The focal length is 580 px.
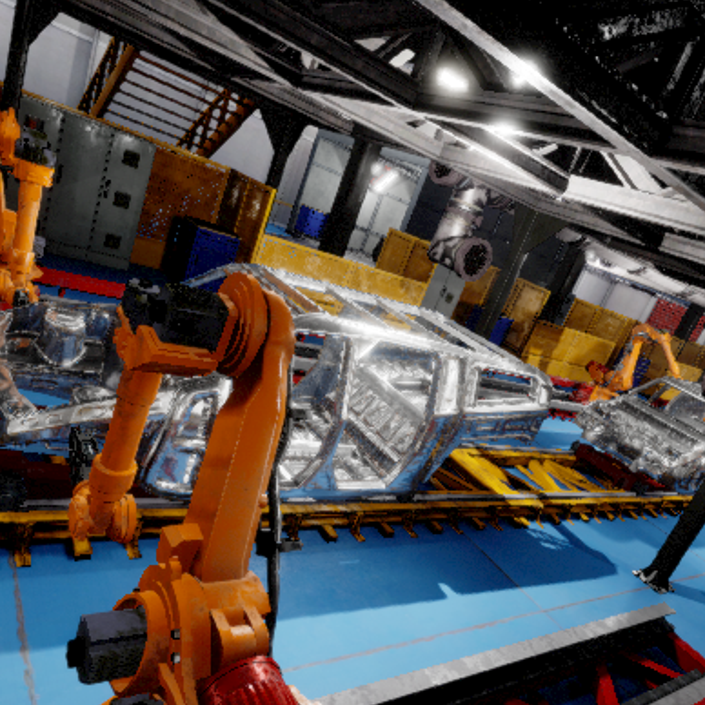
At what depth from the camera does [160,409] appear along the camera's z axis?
361 centimetres

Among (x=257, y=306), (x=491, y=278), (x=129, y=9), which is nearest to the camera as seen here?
(x=257, y=306)

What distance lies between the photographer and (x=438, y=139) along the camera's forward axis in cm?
723

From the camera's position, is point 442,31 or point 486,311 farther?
point 486,311

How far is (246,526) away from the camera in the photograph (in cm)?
213

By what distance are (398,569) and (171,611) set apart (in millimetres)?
3258

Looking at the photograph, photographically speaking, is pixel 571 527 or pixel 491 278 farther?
pixel 491 278

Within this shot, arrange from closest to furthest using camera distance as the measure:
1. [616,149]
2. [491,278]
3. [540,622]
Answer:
[616,149], [540,622], [491,278]

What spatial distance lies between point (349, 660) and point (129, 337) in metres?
2.58

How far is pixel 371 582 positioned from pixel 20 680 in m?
2.48

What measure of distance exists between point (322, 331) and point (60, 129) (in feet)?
24.8

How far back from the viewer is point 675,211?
485 cm

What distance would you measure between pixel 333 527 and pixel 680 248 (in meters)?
5.12

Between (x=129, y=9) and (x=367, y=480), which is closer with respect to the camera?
(x=367, y=480)

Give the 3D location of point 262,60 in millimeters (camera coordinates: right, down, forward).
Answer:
(-842, -2741, 5874)

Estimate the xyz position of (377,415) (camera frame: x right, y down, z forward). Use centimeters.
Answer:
(26, 66, 587)

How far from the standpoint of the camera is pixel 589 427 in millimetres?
8970

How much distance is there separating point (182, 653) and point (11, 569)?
2262 millimetres

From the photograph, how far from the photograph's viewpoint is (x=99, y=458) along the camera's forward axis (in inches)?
105

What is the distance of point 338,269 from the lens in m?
11.4

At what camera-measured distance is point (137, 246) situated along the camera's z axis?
1136cm

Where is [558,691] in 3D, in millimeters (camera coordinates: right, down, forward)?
(1524, 2507, 4012)

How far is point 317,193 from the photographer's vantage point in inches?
1038
